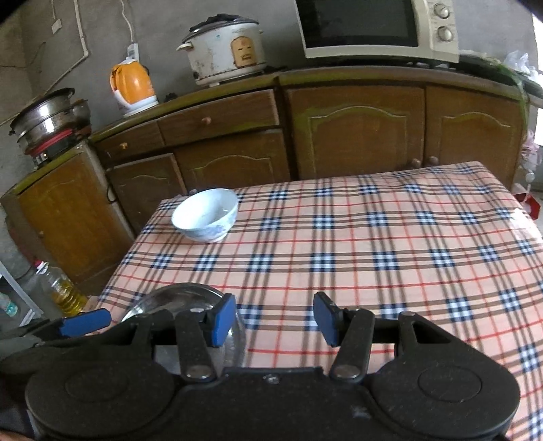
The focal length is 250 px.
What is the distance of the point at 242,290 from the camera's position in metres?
0.379

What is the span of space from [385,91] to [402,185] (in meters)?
0.257

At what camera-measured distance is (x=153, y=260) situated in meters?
0.467

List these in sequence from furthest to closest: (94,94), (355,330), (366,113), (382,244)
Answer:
(94,94) > (366,113) > (382,244) > (355,330)

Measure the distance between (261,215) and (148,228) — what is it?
280 mm

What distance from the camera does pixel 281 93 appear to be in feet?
1.960

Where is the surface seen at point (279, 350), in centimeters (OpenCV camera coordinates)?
(0.8, 14.0, 29.4)

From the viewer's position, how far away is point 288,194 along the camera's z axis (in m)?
0.553

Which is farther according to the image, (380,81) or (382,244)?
(380,81)

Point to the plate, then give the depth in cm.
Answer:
(176,297), 35.9 cm

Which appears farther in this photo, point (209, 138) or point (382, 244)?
point (209, 138)

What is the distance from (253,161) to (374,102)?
0.392 metres

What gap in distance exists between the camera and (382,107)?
0.548m

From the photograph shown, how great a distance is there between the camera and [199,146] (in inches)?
28.77

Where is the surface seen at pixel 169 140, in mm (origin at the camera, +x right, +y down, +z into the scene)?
(-326, -307, 715)

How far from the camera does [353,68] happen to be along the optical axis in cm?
50.4

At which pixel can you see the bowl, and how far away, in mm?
(205, 214), 506 mm

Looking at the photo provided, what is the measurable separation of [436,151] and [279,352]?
66.2 centimetres

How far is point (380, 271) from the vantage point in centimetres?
35.3
